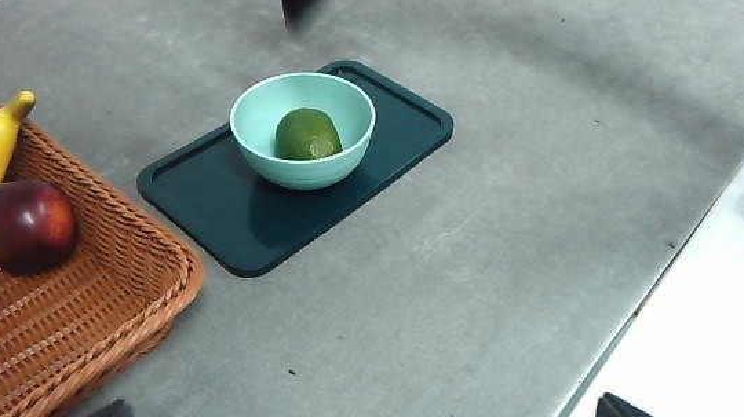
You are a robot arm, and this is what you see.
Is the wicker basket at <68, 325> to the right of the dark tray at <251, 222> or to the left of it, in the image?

left

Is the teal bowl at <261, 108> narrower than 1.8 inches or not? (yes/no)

no

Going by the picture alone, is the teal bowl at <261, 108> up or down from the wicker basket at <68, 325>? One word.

up

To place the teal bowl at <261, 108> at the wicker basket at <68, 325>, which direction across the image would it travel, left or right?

left

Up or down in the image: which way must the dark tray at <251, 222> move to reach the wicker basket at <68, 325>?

down

